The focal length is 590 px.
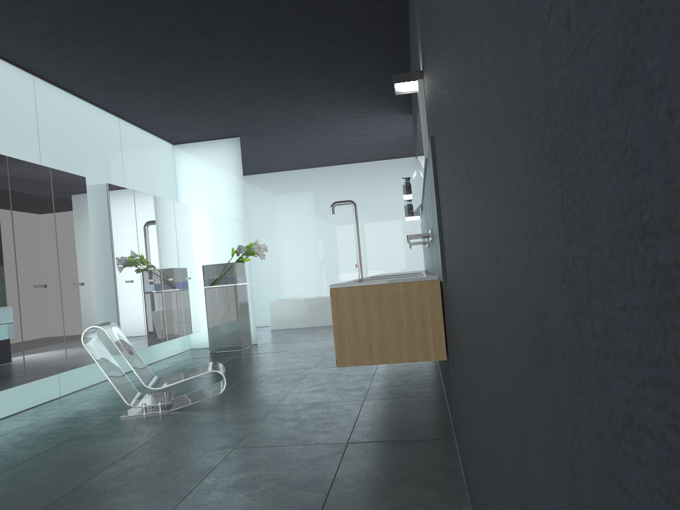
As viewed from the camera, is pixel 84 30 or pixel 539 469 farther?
pixel 84 30

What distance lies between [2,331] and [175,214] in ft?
14.7

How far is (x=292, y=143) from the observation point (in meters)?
11.6

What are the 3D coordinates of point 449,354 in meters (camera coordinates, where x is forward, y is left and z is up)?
(3.71, -0.69, -0.55)

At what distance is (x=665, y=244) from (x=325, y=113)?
31.6 ft

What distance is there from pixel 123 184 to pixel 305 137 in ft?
12.2

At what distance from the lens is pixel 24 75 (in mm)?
6725

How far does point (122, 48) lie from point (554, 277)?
6.70m

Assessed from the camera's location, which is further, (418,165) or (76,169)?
(76,169)

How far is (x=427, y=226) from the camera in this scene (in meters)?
5.35

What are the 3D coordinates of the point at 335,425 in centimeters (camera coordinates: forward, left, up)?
(450, 3, -120)

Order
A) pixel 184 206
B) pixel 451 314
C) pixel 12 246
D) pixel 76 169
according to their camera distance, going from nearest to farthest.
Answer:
1. pixel 451 314
2. pixel 12 246
3. pixel 76 169
4. pixel 184 206

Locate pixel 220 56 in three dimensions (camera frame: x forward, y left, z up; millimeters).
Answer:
(6832, 1383, 2457)

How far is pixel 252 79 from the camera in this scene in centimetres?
771

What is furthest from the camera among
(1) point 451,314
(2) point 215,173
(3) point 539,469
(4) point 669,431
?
(2) point 215,173

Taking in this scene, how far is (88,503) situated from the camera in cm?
328

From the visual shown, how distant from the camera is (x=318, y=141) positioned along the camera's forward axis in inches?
460

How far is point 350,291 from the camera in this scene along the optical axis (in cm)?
393

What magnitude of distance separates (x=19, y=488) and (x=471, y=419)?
2.97 meters

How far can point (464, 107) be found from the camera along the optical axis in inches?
58.1

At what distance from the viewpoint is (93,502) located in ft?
10.8

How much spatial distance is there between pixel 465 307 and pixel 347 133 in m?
9.56
